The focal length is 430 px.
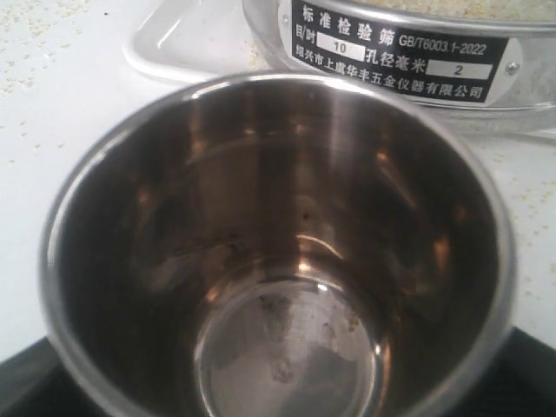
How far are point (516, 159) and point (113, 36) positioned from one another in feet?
0.694

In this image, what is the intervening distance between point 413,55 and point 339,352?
4.09 inches

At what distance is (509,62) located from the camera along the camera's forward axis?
0.137 m

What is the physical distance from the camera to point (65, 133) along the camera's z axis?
19.3 centimetres

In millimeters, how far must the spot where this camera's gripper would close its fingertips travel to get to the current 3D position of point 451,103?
92

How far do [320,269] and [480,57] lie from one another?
8.5 cm

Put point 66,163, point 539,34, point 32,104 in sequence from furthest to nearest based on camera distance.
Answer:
point 32,104 → point 66,163 → point 539,34

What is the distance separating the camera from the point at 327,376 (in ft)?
0.229

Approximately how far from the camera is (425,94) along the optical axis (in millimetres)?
151

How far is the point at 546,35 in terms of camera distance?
128 millimetres

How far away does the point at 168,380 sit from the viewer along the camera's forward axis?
0.362 ft

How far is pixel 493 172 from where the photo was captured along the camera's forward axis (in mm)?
172

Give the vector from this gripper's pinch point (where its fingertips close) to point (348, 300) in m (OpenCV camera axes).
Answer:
(0.020, 0.002, 0.010)

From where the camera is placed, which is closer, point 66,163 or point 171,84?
point 66,163

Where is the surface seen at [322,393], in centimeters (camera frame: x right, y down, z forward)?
(0.7, 3.0, 6.4)

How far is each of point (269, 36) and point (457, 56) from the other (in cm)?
7.7

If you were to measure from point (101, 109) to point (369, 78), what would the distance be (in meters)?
0.125

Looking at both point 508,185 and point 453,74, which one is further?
point 508,185

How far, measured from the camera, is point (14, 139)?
7.53 inches

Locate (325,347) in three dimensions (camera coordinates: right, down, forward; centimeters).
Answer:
(0.9, 2.9, 7.8)

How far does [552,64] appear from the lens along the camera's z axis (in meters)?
0.138

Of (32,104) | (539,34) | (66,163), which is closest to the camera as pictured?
(539,34)

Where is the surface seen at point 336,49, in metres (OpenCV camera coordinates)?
(0.022, -0.050, 0.155)

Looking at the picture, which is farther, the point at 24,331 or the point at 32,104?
the point at 32,104

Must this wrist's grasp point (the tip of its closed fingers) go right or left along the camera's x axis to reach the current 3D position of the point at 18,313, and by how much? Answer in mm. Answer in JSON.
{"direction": "left", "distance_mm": 87}

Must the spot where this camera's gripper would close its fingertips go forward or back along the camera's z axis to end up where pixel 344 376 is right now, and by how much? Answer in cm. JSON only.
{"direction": "back", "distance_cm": 5.0}

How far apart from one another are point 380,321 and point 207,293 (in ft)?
0.167
